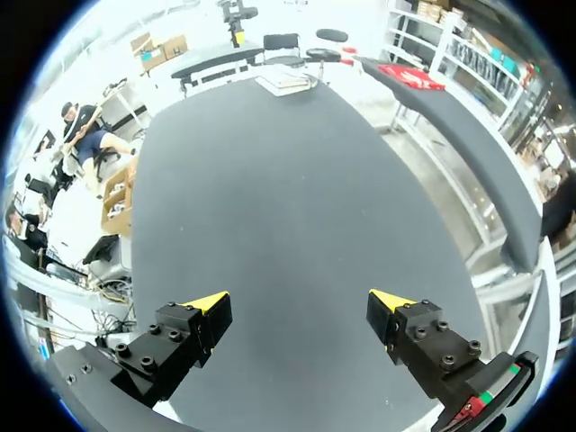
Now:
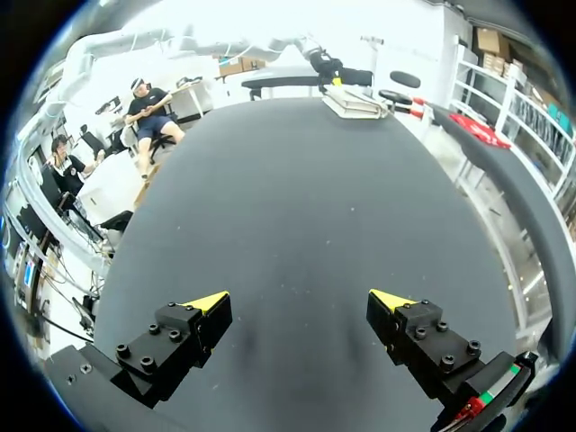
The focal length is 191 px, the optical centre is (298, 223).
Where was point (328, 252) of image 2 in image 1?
[294, 209]
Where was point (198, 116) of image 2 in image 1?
[130, 117]
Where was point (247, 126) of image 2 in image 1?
[197, 123]
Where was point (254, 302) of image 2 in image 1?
[259, 256]
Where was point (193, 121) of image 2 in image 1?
[127, 125]
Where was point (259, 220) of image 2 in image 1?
[241, 201]
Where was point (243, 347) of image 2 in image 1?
[264, 287]
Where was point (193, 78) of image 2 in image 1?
[118, 82]
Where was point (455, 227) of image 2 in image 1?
[384, 170]
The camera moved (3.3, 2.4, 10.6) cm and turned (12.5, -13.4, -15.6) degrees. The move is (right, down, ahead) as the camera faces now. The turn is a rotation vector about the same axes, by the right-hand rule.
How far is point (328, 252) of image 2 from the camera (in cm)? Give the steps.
Same point in image 1: (294, 209)
Lens distortion: small
Without the rotation = (294, 209) rotated by (-12.5, 13.4, 15.6) degrees = (337, 256)
Shift in x = 337 − 328 = 9 px, too small to triangulate
Depth by eye ≈ 22.6 cm
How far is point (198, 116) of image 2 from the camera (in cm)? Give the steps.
Same point in image 1: (130, 117)
Lens distortion: too large to triangulate
Depth by eye ≈ 263.5 cm
